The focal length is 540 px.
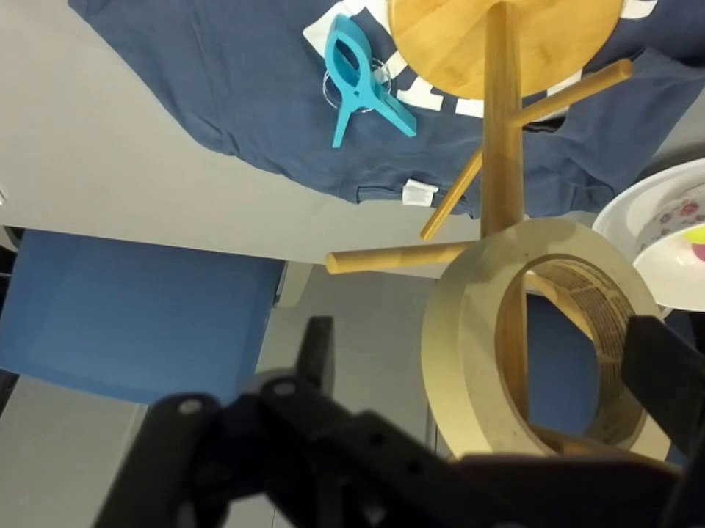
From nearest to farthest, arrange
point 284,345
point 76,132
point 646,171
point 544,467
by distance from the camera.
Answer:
point 544,467
point 646,171
point 76,132
point 284,345

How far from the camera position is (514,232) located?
0.712 ft

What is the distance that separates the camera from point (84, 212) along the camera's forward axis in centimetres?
76.2

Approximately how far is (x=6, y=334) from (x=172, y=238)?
0.452 m

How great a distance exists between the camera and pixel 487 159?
0.321 m

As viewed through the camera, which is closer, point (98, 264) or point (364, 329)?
point (98, 264)

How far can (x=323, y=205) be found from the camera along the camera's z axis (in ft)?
2.203

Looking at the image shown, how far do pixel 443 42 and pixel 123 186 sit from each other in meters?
0.456

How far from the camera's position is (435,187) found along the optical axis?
0.595m

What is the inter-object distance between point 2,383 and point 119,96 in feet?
5.895

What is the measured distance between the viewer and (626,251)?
60.0 cm

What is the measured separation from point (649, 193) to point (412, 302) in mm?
1252

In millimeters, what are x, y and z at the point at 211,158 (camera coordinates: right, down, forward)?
(-161, -120, 620)

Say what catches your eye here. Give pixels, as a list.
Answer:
- ring [476,323]

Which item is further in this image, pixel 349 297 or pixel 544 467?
pixel 349 297

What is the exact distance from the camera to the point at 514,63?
0.362 metres

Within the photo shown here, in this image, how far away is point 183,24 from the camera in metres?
0.464

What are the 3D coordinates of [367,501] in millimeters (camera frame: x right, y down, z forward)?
(2, 39, 87)
